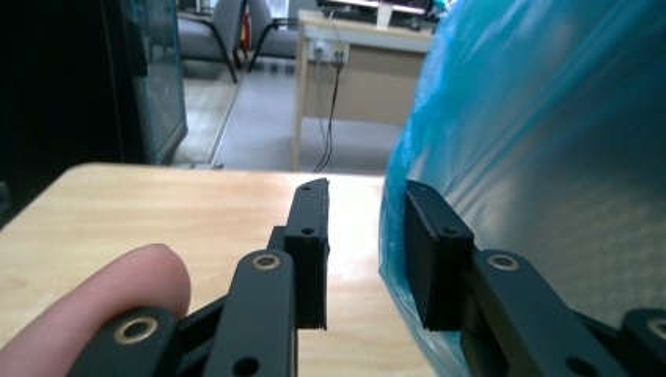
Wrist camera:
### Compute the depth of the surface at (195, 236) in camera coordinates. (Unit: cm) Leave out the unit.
32.8

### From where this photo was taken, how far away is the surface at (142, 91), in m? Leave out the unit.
1.228

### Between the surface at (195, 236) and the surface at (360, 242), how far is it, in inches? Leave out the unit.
6.4

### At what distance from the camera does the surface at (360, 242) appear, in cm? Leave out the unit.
35.1

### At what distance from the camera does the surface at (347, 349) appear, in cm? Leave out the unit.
24.6

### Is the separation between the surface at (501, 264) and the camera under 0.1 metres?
Yes.

